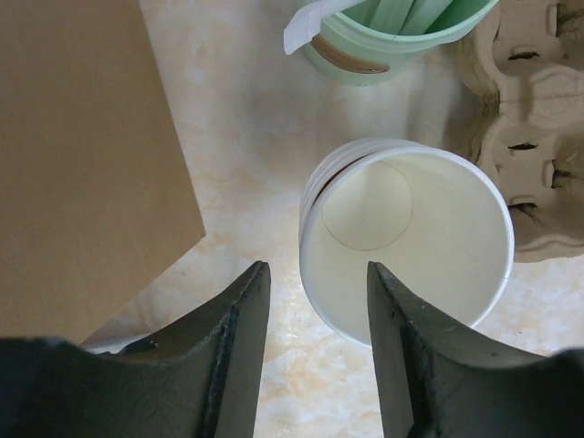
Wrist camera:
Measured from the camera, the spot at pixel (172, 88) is 32 centimeters away.
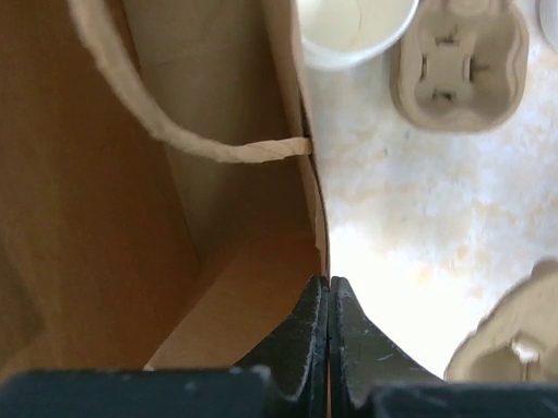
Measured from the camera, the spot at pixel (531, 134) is 44 centimeters away.
